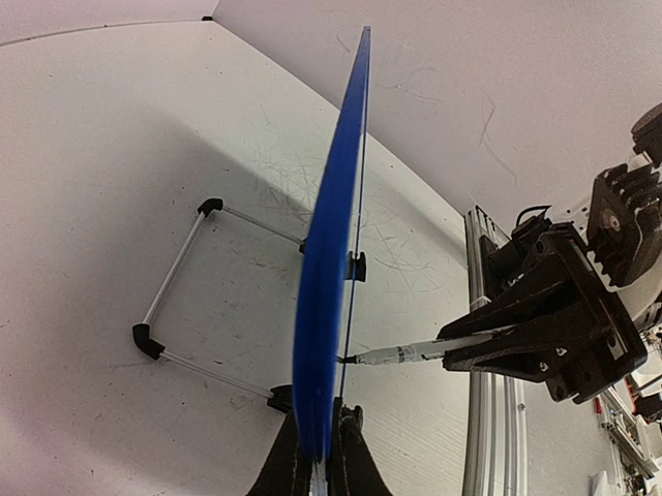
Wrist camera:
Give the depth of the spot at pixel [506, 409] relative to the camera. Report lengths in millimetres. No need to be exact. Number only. 357
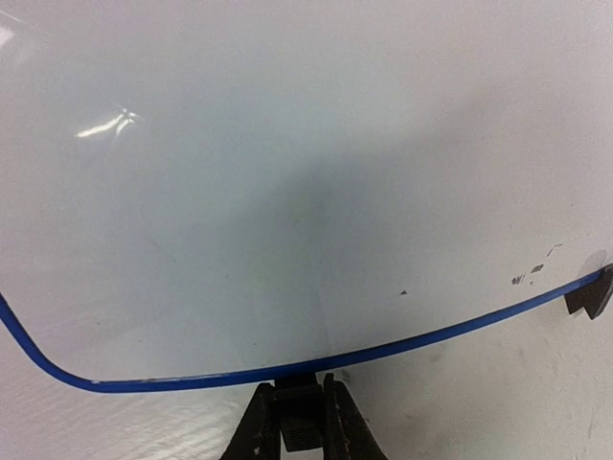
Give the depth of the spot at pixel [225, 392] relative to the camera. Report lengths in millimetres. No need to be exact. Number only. 103
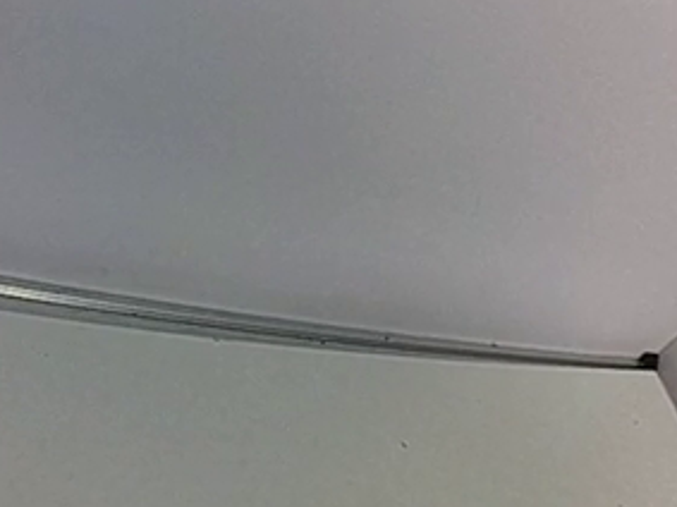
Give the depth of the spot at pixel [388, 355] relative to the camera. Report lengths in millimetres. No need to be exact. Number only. 794
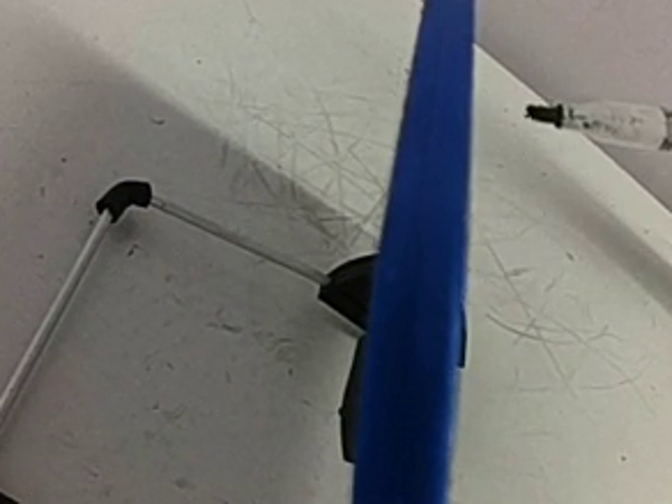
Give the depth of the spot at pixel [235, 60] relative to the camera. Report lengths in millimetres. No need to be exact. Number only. 451
